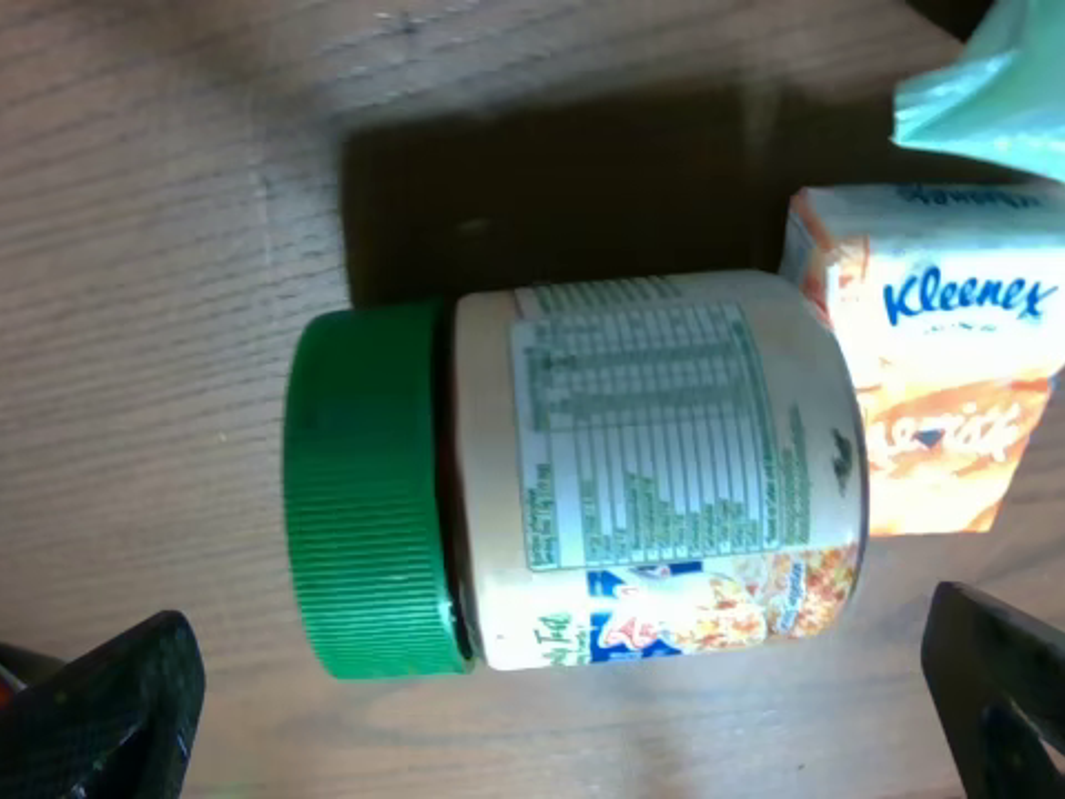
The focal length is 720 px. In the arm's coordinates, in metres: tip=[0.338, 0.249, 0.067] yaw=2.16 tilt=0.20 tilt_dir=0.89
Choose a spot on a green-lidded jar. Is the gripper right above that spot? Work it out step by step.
Green-lidded jar: at (577, 456)
Spot straight below the gripper: (538, 602)
Error right in the image: about 0.006 m
Error up in the image: about 0.019 m
Image right, in the arm's axes = (cos(yaw), sin(yaw)) = (cos(2.16), sin(2.16)) = (-0.556, 0.831)
Image up, in the arm's axes = (-sin(yaw), cos(yaw)) = (-0.831, -0.556)
Move = error right * image right + error up * image up = 0.006 * (-0.556, 0.831) + 0.019 * (-0.831, -0.556) = (-0.019, -0.006) m
Goal = tip + move = (0.338, 0.249) + (-0.019, -0.006) = (0.319, 0.243) m
Length of the move = sqrt((-0.019)^2 + (-0.006)^2) = 0.01992 m
Lined up (within 0.02 m)? 0.01992 < 0.02, so yes
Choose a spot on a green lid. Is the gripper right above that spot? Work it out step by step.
Green lid: at (360, 433)
Spot straight below the gripper: (538, 602)
Error right in the image: about -0.025 m
Error up in the image: about 0.019 m
Image right, in the arm's axes = (cos(yaw), sin(yaw)) = (cos(2.16), sin(2.16)) = (-0.556, 0.831)
Image up, in the arm's axes = (-sin(yaw), cos(yaw)) = (-0.831, -0.556)
Move = error right * image right + error up * image up = -0.025 * (-0.556, 0.831) + 0.019 * (-0.831, -0.556) = (-0.002, -0.031) m
Goal = tip + move = (0.338, 0.249) + (-0.002, -0.031) = (0.336, 0.218) m
Length of the move = sqrt((-0.002)^2 + (-0.031)^2) = 0.031 m
Lined up (within 0.02 m)? 0.031 >= 0.02, so no
